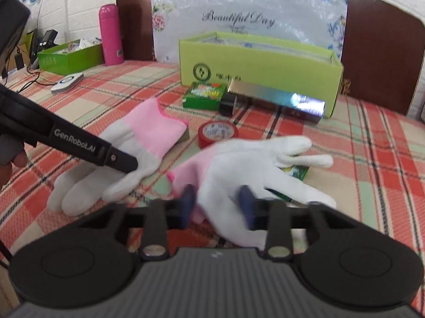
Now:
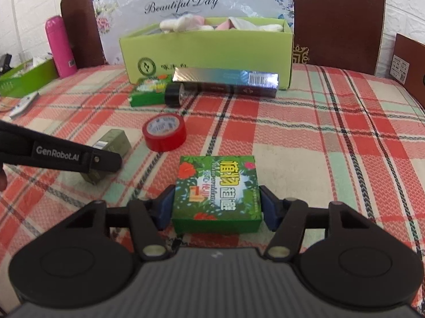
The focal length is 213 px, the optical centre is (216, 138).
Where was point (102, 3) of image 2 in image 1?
[161, 1]
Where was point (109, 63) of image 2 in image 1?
[158, 60]
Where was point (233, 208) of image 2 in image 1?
hidden
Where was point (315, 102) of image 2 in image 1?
[351, 134]
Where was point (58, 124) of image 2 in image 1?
[104, 109]
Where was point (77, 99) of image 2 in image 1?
[125, 88]
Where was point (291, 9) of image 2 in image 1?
[341, 42]
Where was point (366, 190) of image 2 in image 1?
[386, 219]
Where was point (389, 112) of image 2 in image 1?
[414, 153]
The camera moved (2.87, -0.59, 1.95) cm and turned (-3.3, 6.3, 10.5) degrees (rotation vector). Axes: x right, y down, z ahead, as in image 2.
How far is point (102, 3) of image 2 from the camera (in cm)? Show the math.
In image 1: (161, 1)
Lens distortion: too large to triangulate
Depth ≈ 39.9 cm
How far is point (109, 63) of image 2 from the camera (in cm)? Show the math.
In image 1: (158, 60)
Lens distortion: too large to triangulate
Depth ≈ 51.3 cm
